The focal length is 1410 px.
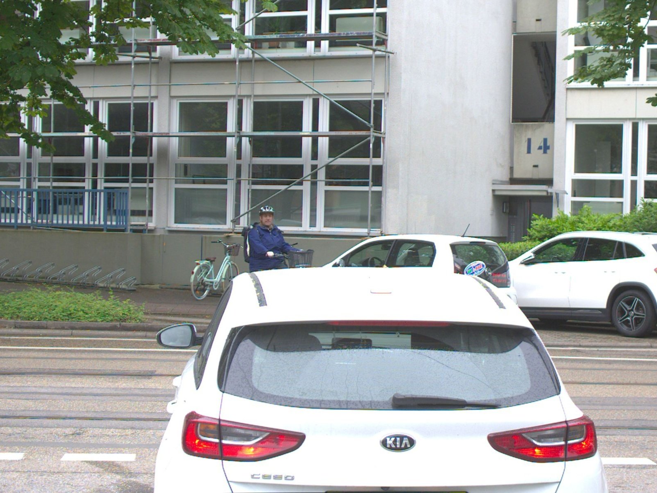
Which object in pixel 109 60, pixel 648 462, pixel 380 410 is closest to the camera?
pixel 380 410

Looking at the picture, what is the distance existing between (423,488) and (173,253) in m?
25.5

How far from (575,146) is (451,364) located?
30.6 metres

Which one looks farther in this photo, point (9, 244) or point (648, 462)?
point (9, 244)

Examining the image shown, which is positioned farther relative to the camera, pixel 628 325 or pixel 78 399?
pixel 628 325

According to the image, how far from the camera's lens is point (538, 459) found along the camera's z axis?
16.3ft

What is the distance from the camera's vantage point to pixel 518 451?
5.02 m

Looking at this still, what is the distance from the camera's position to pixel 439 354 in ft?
17.2

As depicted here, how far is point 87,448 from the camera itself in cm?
989

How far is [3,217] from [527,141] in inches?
522

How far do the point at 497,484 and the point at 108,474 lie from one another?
14.8 feet

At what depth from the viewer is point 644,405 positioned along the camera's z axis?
12.7m

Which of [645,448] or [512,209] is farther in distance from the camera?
[512,209]

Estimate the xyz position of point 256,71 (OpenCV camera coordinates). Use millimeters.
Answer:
(-1575, -3775, 30555)

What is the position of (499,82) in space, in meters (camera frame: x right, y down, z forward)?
(4.18, -3.97, 34.39)

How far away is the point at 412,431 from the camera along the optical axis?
16.2ft

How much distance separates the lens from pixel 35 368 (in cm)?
1462

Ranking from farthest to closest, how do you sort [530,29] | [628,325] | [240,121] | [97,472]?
[530,29] > [240,121] > [628,325] > [97,472]

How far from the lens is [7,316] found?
19947mm

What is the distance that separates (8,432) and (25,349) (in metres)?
6.28

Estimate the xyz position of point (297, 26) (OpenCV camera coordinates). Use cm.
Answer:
(-79, -549, 3537)

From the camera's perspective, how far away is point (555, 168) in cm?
3583

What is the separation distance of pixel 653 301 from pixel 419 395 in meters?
16.4
